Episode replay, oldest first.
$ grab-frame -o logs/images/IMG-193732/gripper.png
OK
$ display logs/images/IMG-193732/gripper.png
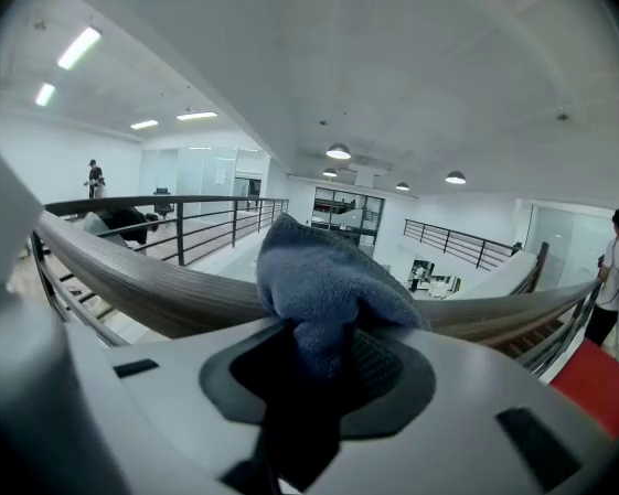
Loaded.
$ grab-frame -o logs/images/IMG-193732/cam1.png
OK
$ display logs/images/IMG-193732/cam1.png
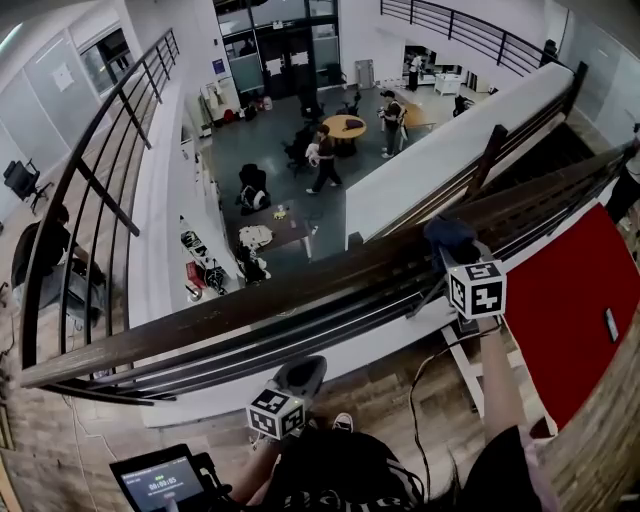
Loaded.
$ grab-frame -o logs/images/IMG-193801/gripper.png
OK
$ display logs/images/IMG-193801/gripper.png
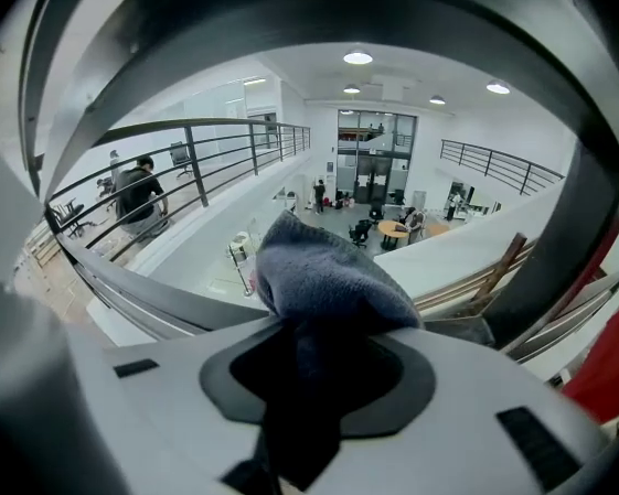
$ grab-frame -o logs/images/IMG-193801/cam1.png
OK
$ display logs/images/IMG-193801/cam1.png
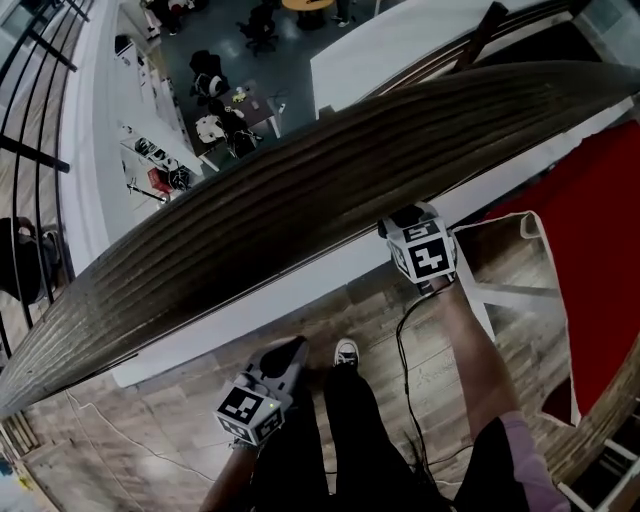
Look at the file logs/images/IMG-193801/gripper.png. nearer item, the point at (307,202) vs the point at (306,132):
the point at (306,132)
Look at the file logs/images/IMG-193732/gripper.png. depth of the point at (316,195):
8.6 m
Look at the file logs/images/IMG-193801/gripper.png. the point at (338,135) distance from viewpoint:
6.8 m
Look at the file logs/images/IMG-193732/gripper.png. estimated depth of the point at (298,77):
2.4 m
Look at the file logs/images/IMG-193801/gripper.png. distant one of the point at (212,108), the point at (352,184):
the point at (352,184)
